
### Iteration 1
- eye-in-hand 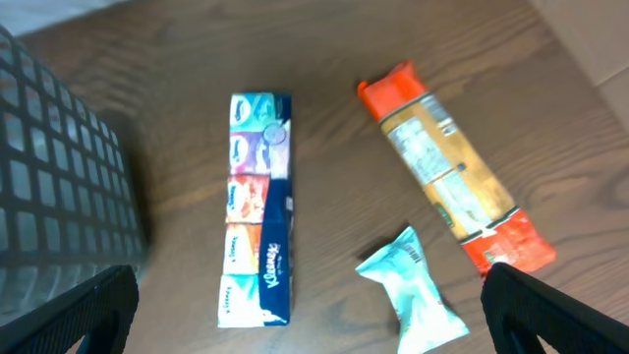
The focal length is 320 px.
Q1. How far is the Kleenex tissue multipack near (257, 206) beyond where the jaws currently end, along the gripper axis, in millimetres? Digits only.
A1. 233

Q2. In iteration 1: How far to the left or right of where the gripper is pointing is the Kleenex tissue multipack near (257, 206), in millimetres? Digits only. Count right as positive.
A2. -60


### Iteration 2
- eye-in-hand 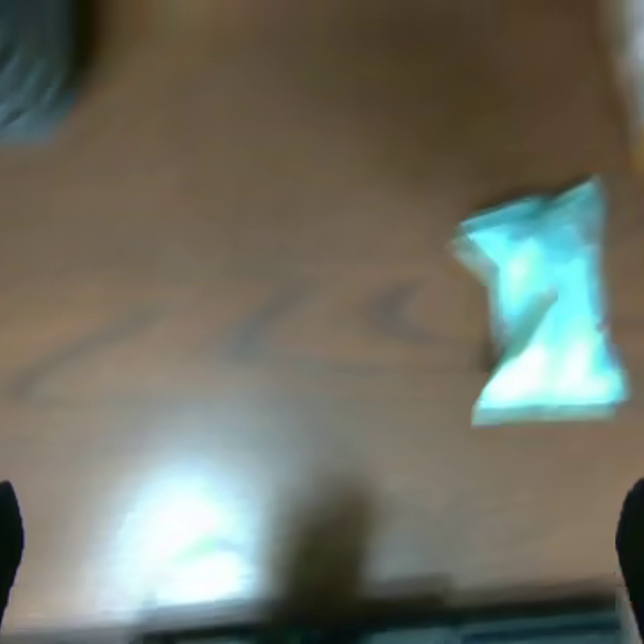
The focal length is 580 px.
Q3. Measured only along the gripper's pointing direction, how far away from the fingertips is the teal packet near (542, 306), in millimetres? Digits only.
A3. 223

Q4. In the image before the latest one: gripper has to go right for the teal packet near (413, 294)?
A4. yes

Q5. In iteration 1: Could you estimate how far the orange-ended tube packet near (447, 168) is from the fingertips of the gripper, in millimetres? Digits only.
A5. 343

